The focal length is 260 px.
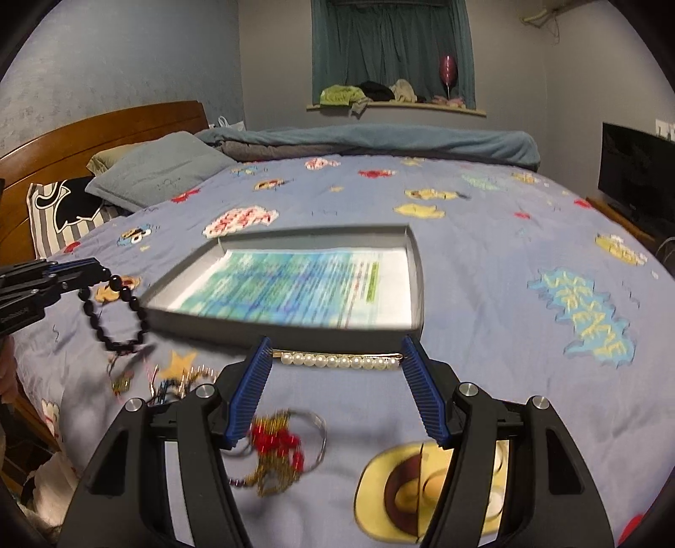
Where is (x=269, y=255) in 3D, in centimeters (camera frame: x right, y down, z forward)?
(-9.2, -3.0, 36.8)

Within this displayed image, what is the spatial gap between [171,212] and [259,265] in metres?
0.484

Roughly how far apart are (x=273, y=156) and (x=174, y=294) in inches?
42.46

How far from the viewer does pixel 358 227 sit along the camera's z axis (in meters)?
0.334

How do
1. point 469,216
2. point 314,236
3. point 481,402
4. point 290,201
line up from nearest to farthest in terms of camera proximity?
point 481,402 → point 314,236 → point 469,216 → point 290,201

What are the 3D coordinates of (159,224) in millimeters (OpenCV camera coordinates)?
(-454, -137, 557)

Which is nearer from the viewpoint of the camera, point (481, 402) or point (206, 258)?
point (481, 402)

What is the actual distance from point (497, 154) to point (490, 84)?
1394mm

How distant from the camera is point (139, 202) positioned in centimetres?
68.9

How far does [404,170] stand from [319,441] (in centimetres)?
84.8

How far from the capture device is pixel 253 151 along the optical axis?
1.186 metres

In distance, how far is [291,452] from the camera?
137mm

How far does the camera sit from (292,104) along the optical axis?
2.016 metres

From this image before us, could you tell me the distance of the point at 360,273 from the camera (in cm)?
29.7

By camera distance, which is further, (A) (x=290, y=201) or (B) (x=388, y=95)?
(B) (x=388, y=95)

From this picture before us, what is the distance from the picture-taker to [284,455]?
0.135 metres

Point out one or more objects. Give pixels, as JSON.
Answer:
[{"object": "black round-bead bracelet", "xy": [116, 314]}, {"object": "pearl bar clip", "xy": [338, 361]}, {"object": "shallow grey cardboard tray", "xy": [416, 270]}]

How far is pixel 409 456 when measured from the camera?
12.6cm
